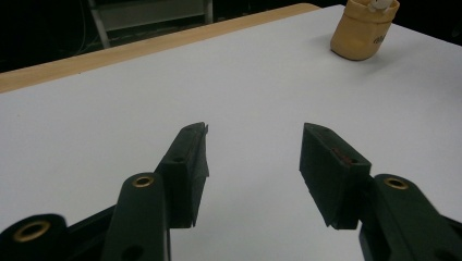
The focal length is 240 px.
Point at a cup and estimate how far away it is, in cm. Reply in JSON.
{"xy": [364, 29], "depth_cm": 34.8}
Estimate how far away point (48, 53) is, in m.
1.327
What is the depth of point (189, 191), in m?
0.070
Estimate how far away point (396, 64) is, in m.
0.380
